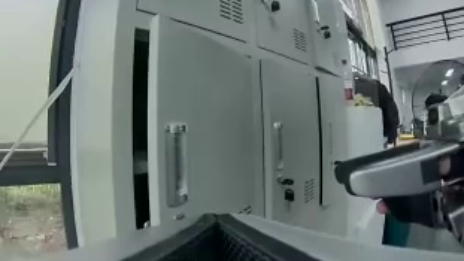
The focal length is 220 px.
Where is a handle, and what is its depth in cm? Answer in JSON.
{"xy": [176, 131], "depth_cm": 30.1}
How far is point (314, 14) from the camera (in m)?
0.73
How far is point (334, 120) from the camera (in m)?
0.76
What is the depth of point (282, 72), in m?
0.56
